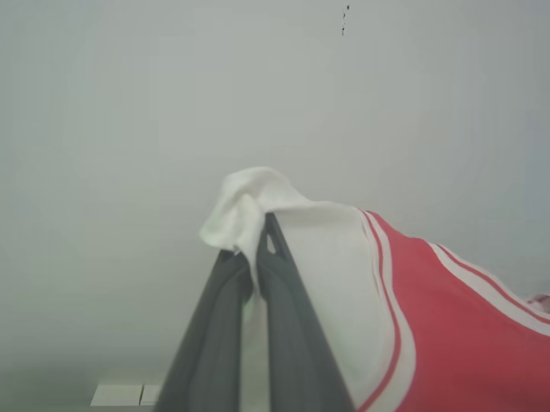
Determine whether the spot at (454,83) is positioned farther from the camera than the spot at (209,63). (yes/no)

yes

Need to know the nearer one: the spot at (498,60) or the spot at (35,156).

the spot at (35,156)

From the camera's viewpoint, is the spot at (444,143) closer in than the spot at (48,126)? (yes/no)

no

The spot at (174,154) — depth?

around 40.6 cm

